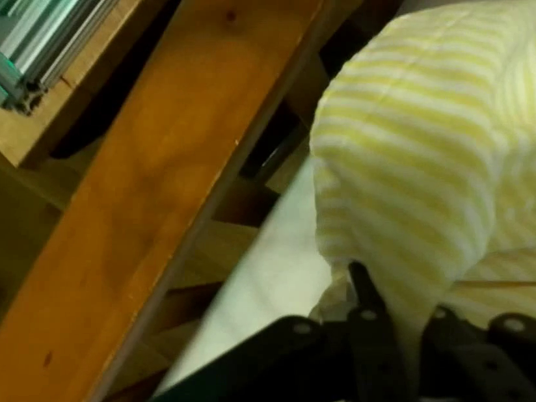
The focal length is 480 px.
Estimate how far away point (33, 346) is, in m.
0.249
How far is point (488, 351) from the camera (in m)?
0.103
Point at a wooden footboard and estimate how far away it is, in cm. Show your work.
Position in the image: (133, 227)
Edges: (73, 196), (178, 261)
Apparent span = sqrt((178 - 73)^2 + (261 - 196)^2) = 123 px
Actual span ≈ 6.6 cm
Depth = focal length * actual span / apparent span = 480 * 6.6 / 123 = 25.8 cm
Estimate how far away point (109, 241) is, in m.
0.240
